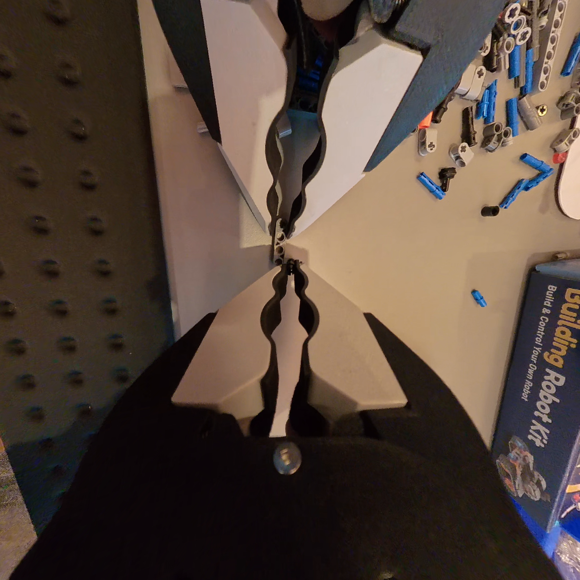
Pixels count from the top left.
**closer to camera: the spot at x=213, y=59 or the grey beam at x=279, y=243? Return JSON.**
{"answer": "spot at x=213, y=59"}

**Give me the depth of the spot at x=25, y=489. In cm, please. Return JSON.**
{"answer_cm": 15.2}

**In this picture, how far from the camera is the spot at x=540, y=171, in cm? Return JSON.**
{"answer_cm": 18.4}

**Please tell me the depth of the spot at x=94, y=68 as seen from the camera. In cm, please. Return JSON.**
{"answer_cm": 10.9}

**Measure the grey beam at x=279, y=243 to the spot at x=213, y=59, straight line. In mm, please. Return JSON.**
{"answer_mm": 93}

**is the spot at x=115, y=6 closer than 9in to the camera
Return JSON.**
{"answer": true}

